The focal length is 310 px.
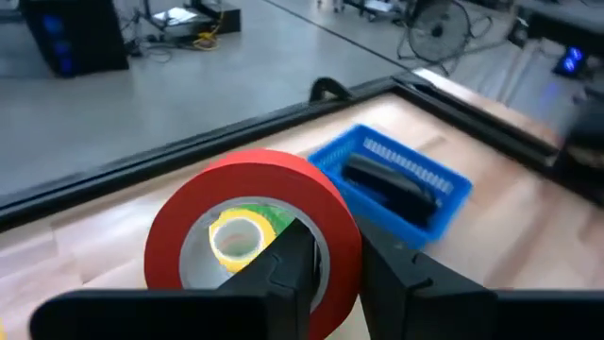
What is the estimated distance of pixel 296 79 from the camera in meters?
2.500

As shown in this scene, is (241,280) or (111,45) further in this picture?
(111,45)

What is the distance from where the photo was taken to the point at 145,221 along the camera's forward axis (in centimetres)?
33.8

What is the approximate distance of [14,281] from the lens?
287 mm

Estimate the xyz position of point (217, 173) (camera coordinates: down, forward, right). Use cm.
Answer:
(0.0, 8.6, -2.4)

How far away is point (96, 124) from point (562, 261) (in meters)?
2.146

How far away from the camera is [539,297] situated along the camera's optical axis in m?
0.035

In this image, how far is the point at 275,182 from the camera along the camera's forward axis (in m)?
0.086

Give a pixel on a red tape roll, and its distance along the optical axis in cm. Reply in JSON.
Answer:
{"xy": [177, 215], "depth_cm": 8.9}

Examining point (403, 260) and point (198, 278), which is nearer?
point (403, 260)

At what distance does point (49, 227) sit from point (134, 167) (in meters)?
0.102

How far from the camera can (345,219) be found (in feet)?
0.287

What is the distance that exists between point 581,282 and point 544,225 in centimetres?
7.9

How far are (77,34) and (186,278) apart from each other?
265.8cm

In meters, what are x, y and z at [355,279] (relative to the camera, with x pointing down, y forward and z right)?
(0.031, 0.090, 0.015)

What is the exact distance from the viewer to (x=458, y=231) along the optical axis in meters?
0.360

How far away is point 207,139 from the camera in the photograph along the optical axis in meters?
0.426

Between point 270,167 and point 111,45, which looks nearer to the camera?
point 270,167
